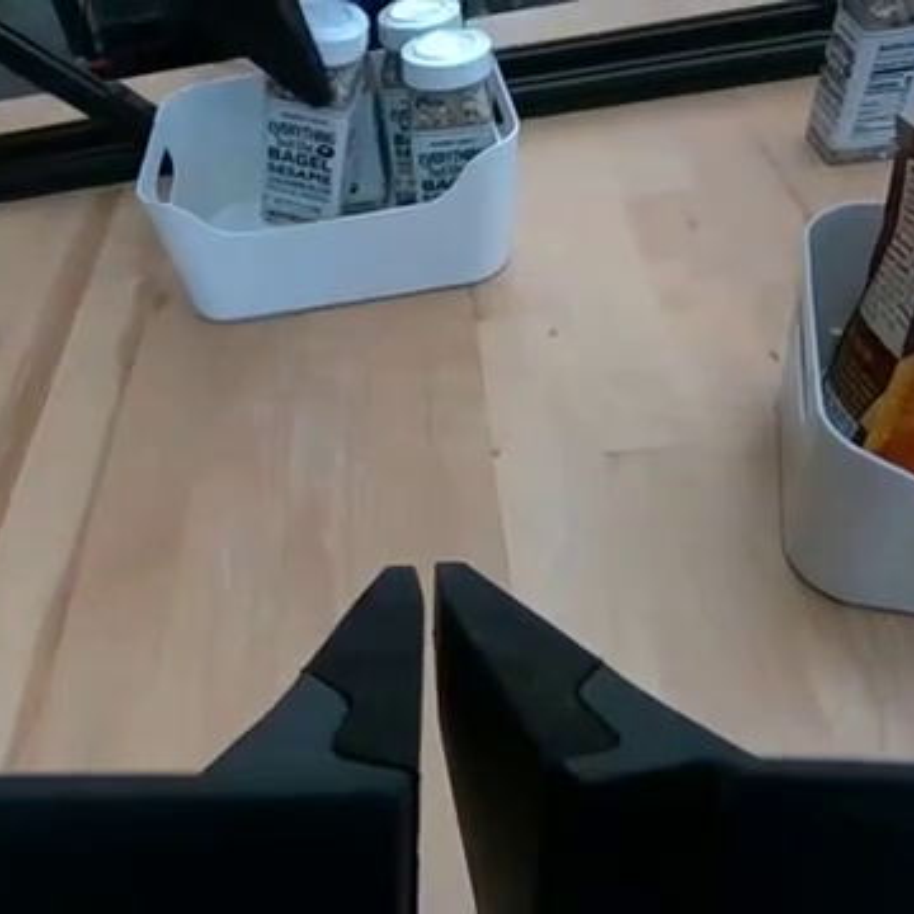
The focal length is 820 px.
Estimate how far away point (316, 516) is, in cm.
36.2
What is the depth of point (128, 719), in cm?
31.1
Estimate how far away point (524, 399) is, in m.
0.39
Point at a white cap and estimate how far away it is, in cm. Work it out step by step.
Pixel: (450, 52)
Endpoints: (404, 59), (491, 59)
Span in pixels = 491 - 404 = 87 px
Actual span ≈ 4.2 cm
Distance = focal length × actual span / span in pixels = 820 × 4.2 / 87 = 39.6 cm
